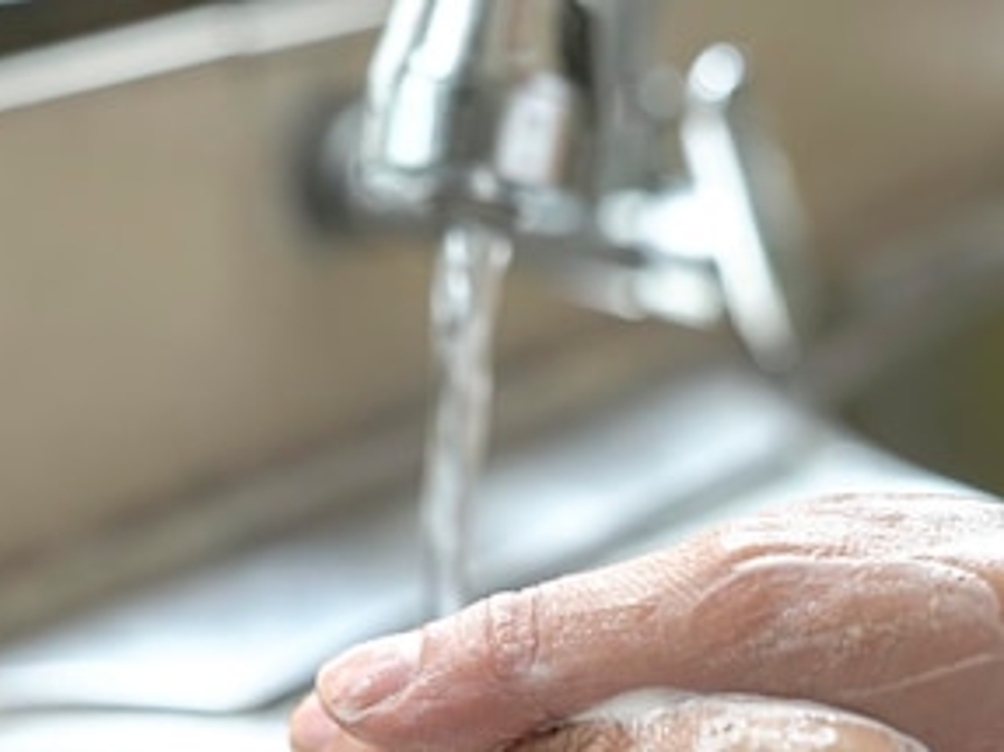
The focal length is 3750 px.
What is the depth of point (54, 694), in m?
0.740
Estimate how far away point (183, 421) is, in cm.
80.5
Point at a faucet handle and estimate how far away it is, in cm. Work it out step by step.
Location: (746, 208)
Edge pixels: (711, 47), (781, 372)
Size in pixels = sqrt((781 - 711)^2 + (372 - 47)^2) = 332 px
Physical size ≈ 7.0 cm
Depth = focal length * physical size / size in pixels = 3750 * 7.0 / 332 = 79.1 cm
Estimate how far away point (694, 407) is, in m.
0.884
